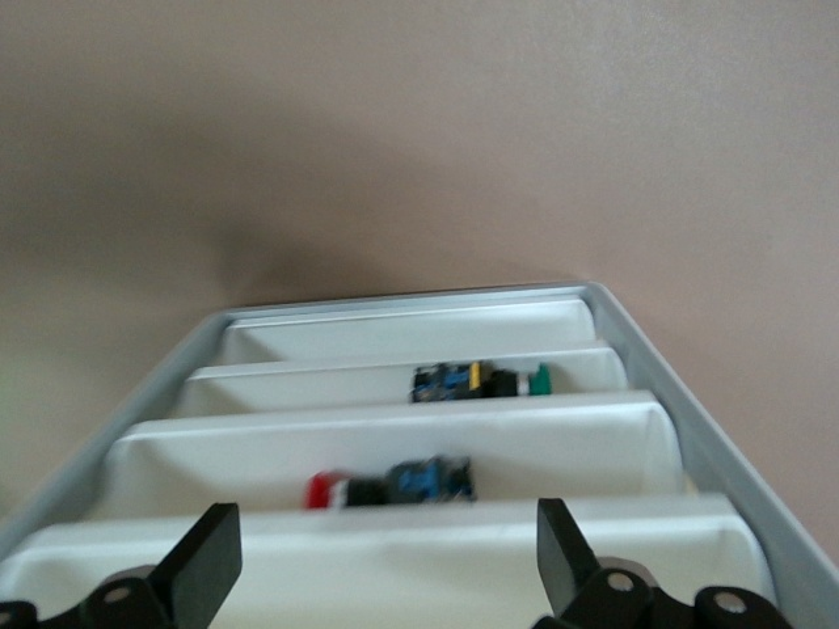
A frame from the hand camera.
Q: Which horizontal and vertical shift centers the end effector on the top drawer seen at column 393, row 556 (millimetres)? No need to be exact.
A: You point straight at the top drawer seen at column 393, row 556 after moving 0 mm to the right and 17 mm down.
